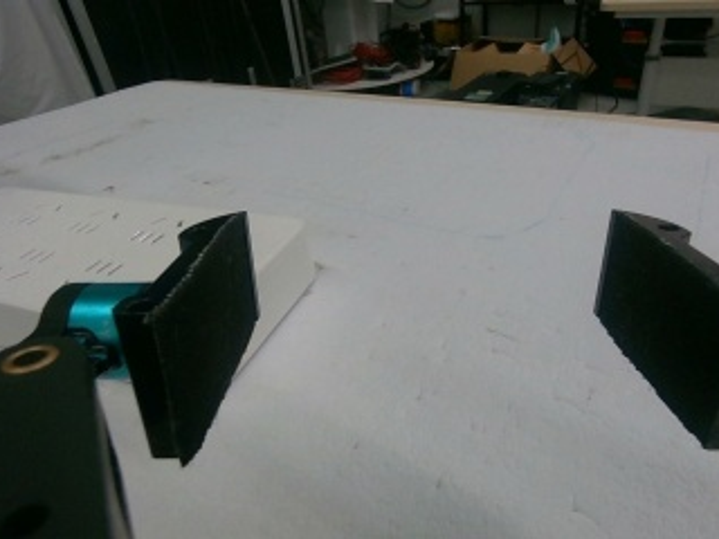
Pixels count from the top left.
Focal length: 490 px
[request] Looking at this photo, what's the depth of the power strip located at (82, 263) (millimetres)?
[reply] 214 millimetres
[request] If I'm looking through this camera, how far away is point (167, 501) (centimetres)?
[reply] 14.8 centimetres
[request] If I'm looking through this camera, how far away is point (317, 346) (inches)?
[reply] 7.7 inches
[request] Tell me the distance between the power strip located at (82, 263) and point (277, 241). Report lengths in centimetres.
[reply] 8.5 centimetres
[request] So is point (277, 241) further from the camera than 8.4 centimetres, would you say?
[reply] yep
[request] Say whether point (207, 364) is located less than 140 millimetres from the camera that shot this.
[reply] yep
